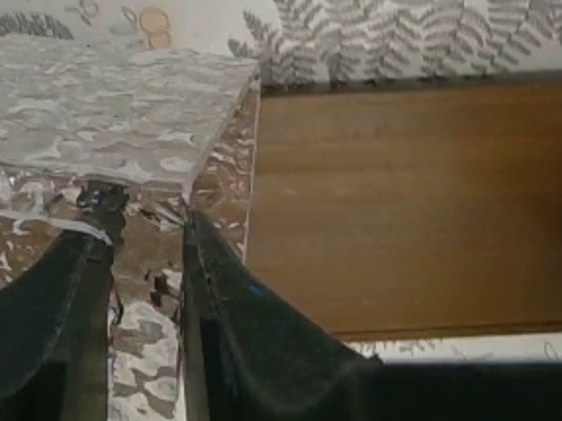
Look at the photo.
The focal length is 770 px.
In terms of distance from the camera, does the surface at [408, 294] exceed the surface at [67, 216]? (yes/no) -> Yes.
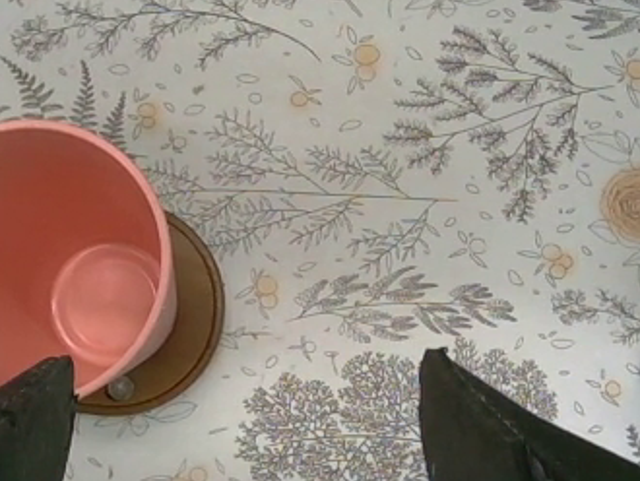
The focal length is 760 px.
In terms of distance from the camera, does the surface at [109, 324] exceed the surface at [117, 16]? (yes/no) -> No.
